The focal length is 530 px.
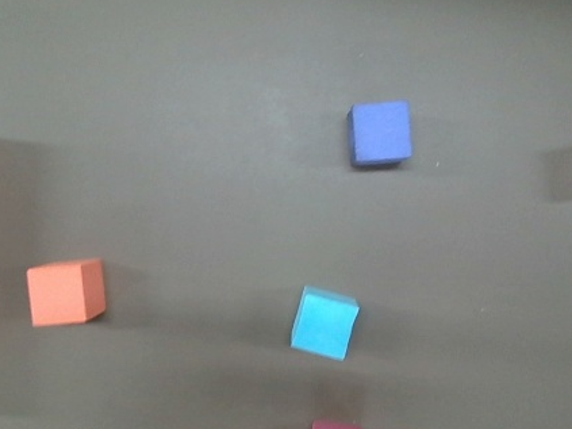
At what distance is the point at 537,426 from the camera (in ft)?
2.00

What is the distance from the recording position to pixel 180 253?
626 mm

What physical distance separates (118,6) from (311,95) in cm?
24.7

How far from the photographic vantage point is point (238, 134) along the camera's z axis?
61.9 centimetres

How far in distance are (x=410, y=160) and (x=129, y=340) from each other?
1.310 ft

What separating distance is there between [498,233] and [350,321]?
20.8cm

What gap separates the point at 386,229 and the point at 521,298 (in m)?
0.18

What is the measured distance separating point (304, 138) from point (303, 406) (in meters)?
0.32

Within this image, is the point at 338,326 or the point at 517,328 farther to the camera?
the point at 517,328

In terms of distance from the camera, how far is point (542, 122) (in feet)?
1.98

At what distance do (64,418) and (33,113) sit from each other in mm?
375

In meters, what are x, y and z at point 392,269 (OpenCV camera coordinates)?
(0.126, 0.066, 0.615)

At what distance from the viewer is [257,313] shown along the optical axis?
2.046ft

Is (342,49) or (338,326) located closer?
(338,326)

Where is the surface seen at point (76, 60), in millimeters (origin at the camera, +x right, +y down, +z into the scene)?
(-245, -180, 626)

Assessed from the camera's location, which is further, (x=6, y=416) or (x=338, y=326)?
(x=6, y=416)

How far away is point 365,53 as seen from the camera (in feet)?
2.00

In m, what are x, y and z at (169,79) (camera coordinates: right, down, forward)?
(-0.135, -0.157, 0.622)

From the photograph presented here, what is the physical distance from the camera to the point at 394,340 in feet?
2.02

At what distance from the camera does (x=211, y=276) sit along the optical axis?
24.61 inches

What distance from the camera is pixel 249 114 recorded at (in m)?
0.62
